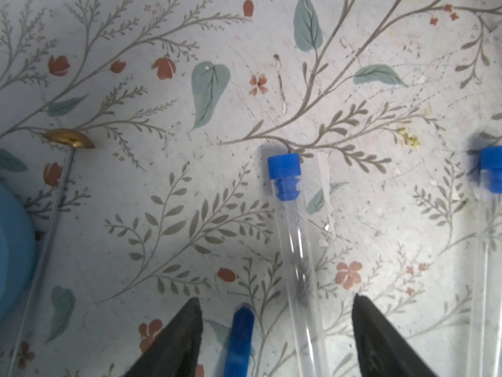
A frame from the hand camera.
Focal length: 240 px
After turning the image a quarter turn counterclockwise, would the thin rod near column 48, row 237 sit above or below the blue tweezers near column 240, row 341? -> Below.
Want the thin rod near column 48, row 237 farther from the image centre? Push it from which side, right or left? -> Right.
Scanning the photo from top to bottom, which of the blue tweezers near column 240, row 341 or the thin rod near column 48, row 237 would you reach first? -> The thin rod.
